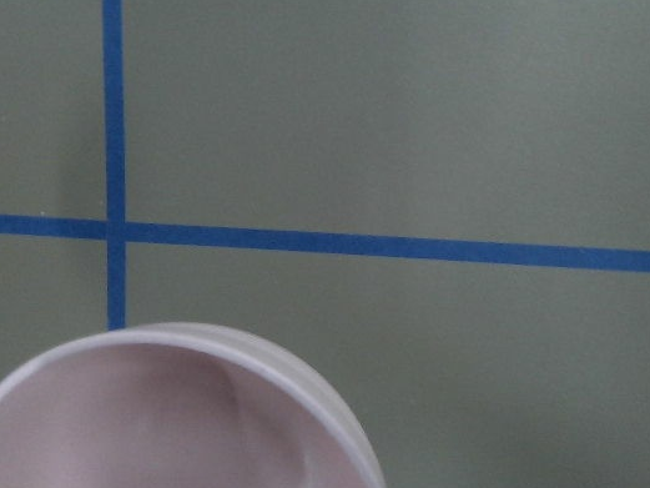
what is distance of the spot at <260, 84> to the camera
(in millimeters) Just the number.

280

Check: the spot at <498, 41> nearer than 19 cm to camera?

No

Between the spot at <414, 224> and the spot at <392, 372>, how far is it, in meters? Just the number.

0.075

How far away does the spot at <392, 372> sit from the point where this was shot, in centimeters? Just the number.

28.7

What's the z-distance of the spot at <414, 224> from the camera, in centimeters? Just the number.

27.8

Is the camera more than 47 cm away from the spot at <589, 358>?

No

